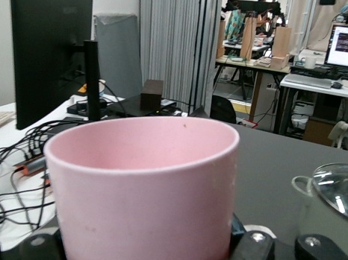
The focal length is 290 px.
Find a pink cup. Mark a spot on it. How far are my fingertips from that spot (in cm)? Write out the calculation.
Where the fingertips would meet: at (157, 220), depth ≈ 16.4 cm
Pink cup: at (147, 197), depth ≈ 8.2 cm
Ahead = object depth − fingertip depth = 8.2 − 16.4 = -8.2 cm
Right of the fingertips ≈ 0.2 cm
Down from the fingertips ≈ -3.8 cm
Distance = √(ahead² + right² + down²) = √((-8.2)² + 0.2² + (-3.8)²) = 9.0 cm
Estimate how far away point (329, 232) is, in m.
0.504
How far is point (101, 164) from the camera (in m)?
0.131
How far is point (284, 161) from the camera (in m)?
0.927
